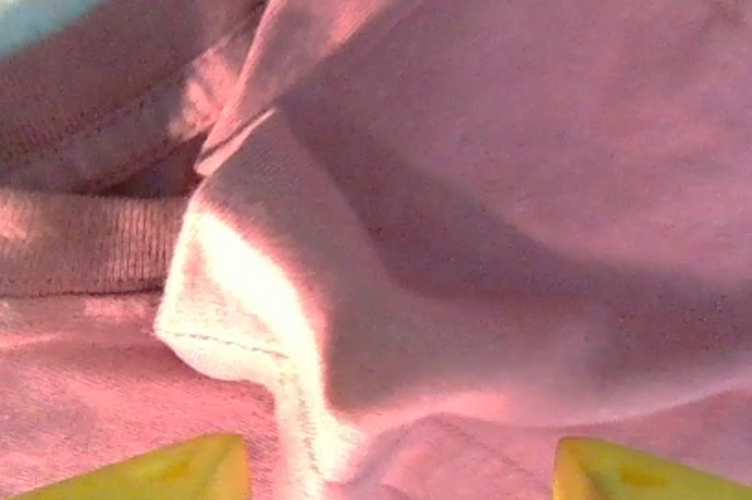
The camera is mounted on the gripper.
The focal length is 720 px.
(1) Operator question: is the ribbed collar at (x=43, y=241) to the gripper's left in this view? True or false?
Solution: True
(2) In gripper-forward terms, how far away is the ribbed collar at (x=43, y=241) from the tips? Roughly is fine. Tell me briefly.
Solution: The ribbed collar at (x=43, y=241) is 32 mm ahead.
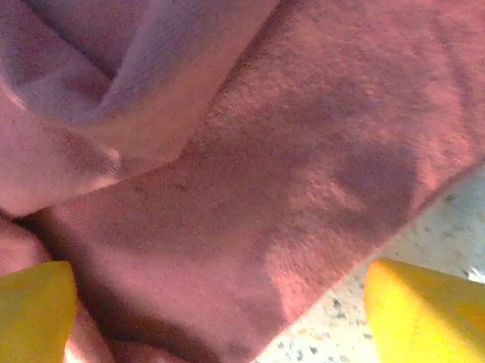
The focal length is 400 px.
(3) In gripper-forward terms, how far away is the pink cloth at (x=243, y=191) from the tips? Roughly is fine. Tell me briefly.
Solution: The pink cloth at (x=243, y=191) is 15 mm ahead.
